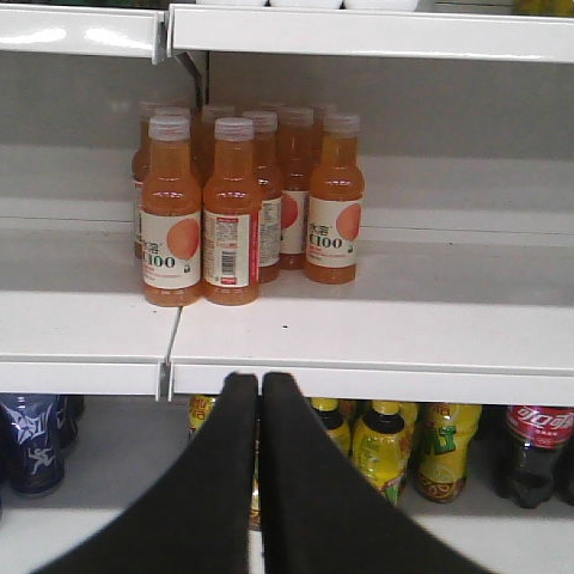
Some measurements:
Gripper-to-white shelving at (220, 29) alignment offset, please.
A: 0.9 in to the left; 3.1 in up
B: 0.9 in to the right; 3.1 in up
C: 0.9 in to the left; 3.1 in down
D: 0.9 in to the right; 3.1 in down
A
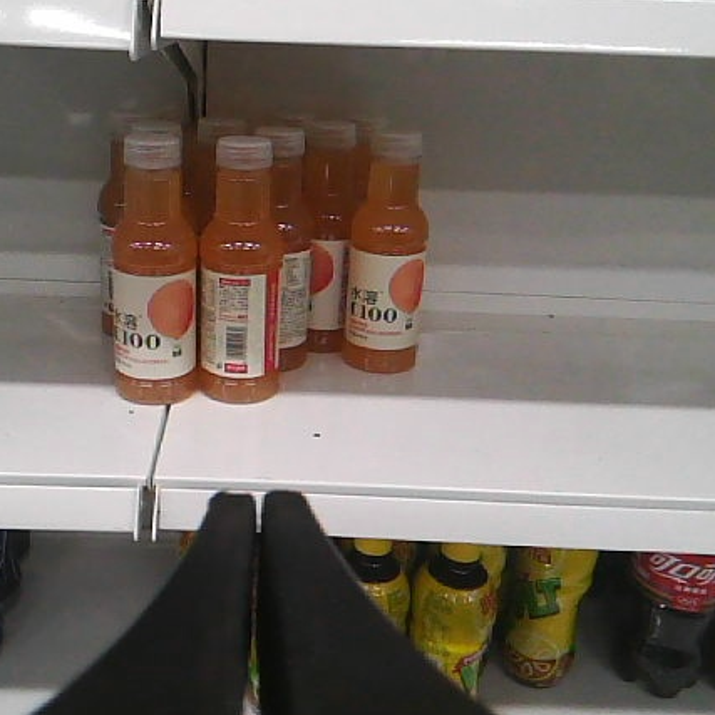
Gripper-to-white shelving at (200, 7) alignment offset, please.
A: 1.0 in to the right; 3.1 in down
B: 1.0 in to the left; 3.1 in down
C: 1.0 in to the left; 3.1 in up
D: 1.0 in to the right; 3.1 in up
C
